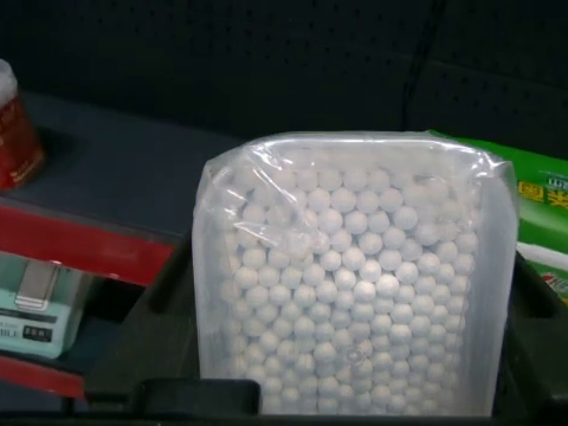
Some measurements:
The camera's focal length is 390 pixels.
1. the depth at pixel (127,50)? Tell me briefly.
Pixel (127,50) sits about 51.3 centimeters away.
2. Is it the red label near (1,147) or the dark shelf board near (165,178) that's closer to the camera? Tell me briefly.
That would be the red label.
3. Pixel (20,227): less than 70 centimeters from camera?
yes
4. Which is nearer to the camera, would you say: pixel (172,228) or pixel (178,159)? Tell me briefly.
That would be pixel (172,228).
